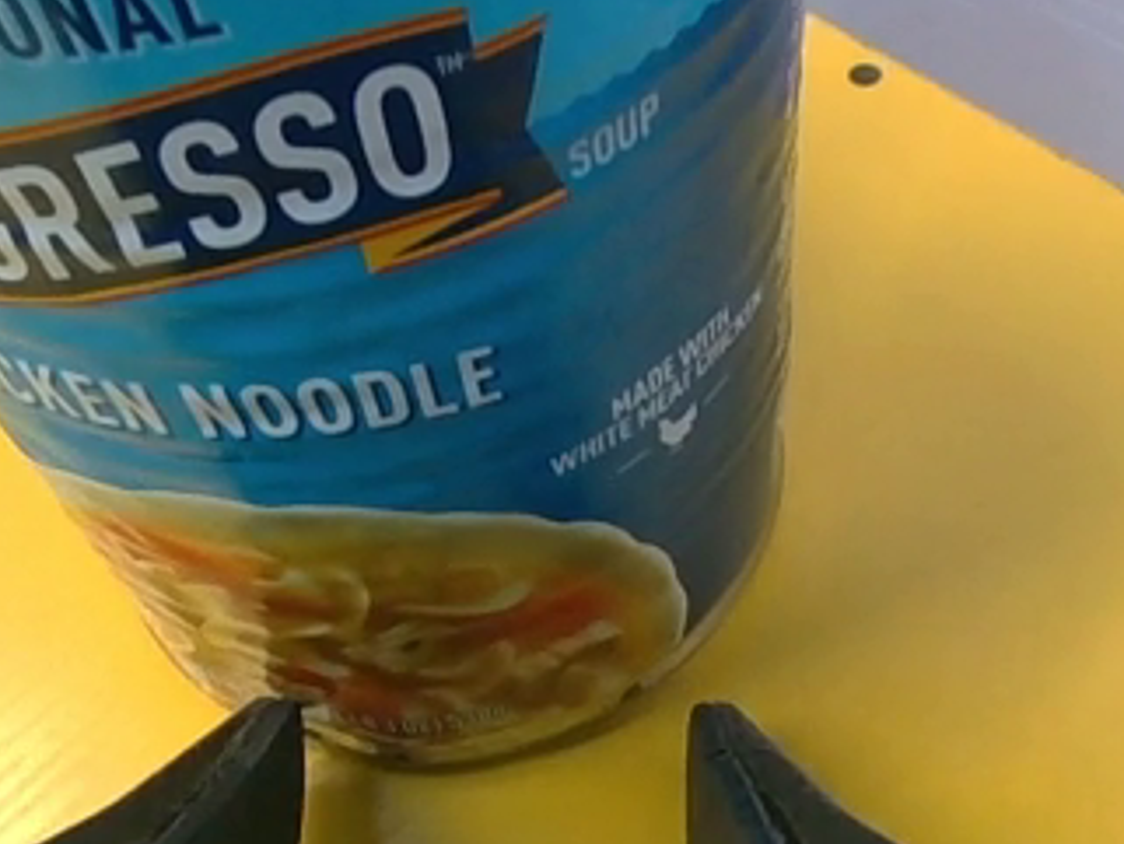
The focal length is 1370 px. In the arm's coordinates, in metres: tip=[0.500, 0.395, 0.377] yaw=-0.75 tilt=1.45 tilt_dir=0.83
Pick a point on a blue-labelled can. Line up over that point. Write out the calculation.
Blue-labelled can: pixel (299, 103)
Going straight down, the gripper lands at: (491, 737)
Error right in the image ≈ 0.002 m
Error up in the image ≈ -0.004 m
Image right, in the arm's axes = (cos(yaw), sin(yaw)) = (cos(-0.75), sin(-0.75)) = (0.732, -0.682)
Image up, in the arm's axes = (-sin(yaw), cos(yaw)) = (0.682, 0.732)
Move = error right × image right + error up × image up = 0.002 × (0.732, -0.682) + (-0.004) × (0.682, 0.732) = (-0.001, -0.004) m
New position = tip + move = (0.500, 0.395) + (-0.001, -0.004) = (0.499, 0.391) m
Distance to move = √((-0.001)² + (-0.004)²) = 0.004 m
Lined up before moving (within 0.02 m)? 0.004 < 0.02, so yes
